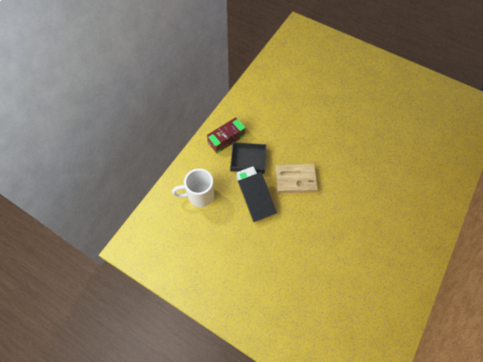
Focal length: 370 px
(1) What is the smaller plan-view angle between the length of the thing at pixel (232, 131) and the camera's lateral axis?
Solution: 37°
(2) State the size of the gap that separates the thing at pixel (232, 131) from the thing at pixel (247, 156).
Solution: 0.007 m
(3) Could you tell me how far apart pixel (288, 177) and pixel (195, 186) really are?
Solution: 0.280 m
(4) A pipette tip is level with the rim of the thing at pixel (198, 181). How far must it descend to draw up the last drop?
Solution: 0.091 m
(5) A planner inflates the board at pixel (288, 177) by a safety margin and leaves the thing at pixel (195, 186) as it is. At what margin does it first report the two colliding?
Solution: 0.187 m
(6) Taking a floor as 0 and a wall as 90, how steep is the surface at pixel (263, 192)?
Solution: 22°
